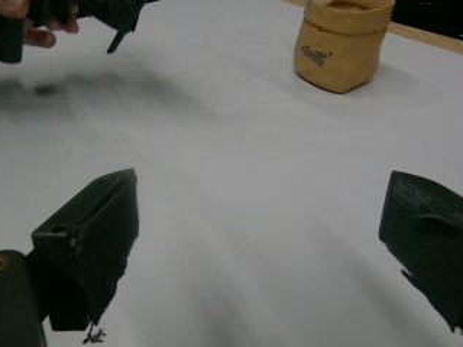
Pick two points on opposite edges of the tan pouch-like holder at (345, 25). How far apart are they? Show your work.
True span: about 7.5 cm
Edges: (301, 29), (379, 50)
Span in the image = sqrt((379 - 301)^2 + (50 - 29)^2) = 81 px
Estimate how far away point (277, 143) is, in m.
0.260
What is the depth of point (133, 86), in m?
0.346
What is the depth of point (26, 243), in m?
0.201
